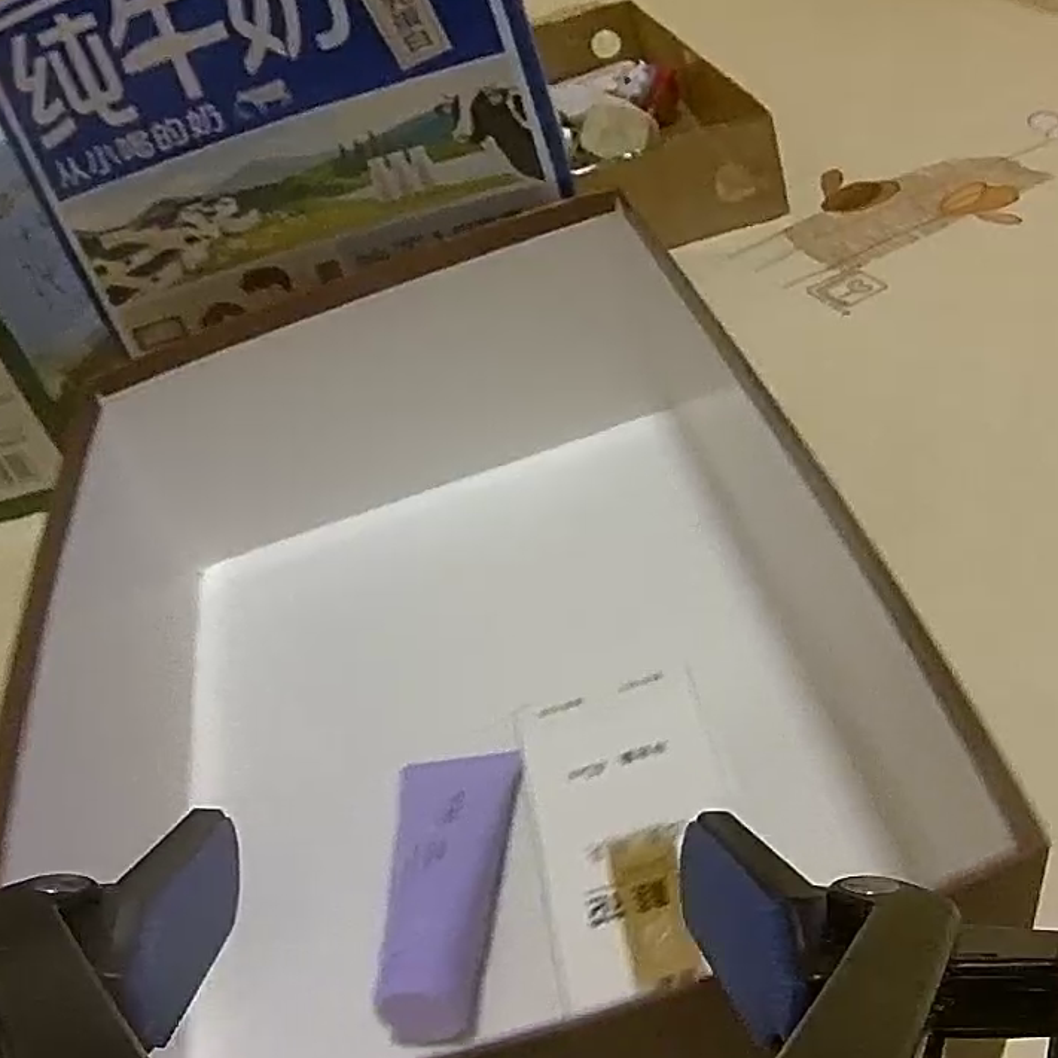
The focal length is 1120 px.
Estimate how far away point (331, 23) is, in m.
0.402
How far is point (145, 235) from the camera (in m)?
0.465
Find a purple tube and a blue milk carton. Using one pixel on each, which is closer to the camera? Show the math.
Purple tube: pixel (450, 802), depth ≈ 37.6 cm
Blue milk carton: pixel (293, 84), depth ≈ 42.0 cm
Comparison: 37.6 < 42.0
Closer: purple tube
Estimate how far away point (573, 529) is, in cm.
47.6
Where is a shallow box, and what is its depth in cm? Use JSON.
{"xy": [500, 481], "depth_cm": 51.5}
